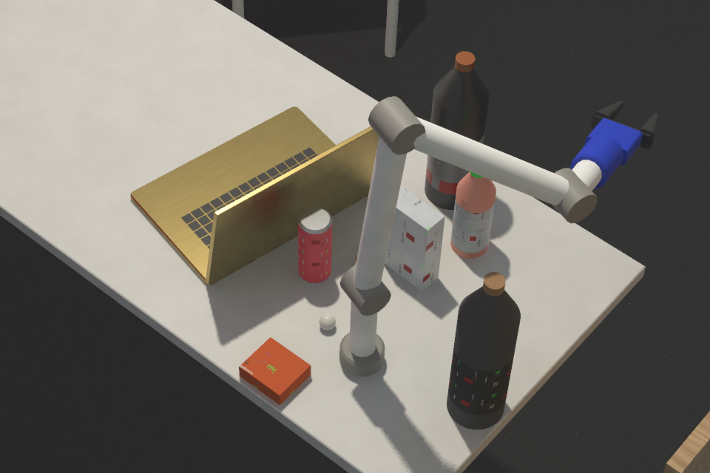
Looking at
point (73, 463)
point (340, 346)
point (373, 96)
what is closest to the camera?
point (340, 346)

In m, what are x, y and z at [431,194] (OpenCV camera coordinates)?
(0.127, -0.071, 2.700)

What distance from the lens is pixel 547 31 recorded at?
4.169 meters

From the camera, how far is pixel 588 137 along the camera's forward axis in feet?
7.712

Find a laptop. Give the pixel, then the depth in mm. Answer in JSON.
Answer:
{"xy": [264, 208], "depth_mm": 2491}

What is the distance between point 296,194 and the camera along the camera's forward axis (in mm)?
2524

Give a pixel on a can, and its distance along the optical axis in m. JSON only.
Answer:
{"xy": [314, 244], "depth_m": 2.520}

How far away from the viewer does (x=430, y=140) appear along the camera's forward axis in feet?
6.979

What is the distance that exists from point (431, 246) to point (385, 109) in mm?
455

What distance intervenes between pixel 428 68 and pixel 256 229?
163.0cm

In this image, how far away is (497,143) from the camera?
12.854 ft

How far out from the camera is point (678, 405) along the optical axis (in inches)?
136.07

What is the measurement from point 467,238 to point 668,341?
1109mm

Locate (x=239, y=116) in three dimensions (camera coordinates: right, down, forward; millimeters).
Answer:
(-202, -209, 2827)

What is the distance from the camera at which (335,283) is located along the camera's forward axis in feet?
8.538

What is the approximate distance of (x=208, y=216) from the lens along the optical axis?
2.668 m

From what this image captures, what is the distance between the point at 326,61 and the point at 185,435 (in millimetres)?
1142

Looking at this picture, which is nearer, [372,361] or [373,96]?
[372,361]

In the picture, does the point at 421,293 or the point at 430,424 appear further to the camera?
the point at 421,293
